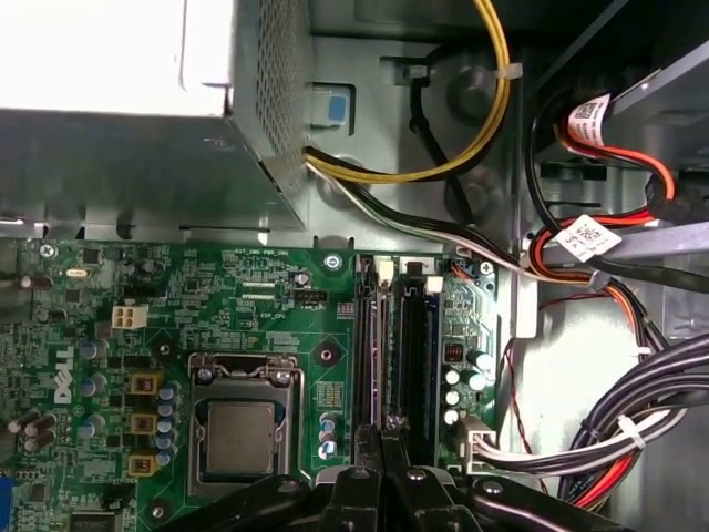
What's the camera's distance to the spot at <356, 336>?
20.5 cm
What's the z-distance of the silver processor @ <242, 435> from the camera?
19.8 cm
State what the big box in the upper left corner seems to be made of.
It seems to be made of metal.
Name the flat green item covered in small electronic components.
It is a computer motherboard.
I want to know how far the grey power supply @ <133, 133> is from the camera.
7.4 cm
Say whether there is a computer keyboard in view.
No, there is no computer keyboard in view.
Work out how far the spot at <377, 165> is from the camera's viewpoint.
22.0 cm
